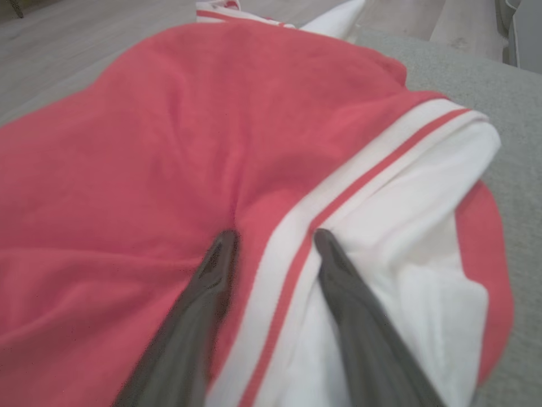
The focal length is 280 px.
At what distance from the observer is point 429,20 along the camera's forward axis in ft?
3.87

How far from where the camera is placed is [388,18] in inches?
45.67

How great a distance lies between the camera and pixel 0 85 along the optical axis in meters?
0.80

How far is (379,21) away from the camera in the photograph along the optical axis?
114.0cm

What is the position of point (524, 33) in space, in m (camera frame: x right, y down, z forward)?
(0.756, -0.511, 0.792)

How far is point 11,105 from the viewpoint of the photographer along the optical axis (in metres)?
0.74

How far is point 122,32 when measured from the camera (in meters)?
1.00

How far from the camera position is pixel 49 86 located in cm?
79.2

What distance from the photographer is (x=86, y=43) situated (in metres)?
0.95

